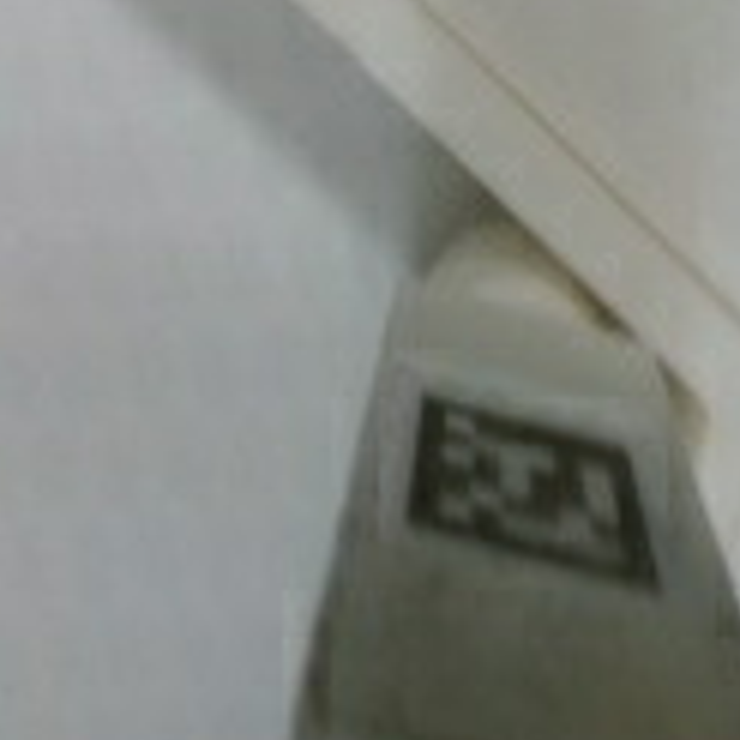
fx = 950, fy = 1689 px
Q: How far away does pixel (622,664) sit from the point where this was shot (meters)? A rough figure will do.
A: It's 0.06 m away.
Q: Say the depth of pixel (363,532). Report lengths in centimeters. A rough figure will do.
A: Roughly 7 cm.
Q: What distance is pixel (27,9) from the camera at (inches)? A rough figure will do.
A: About 6 in from the camera.
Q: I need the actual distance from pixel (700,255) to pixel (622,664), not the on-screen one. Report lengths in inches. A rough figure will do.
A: My estimate is 2 in.
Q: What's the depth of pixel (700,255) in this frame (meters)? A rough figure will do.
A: I'd say 0.11 m.
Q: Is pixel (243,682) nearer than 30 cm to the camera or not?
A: Yes
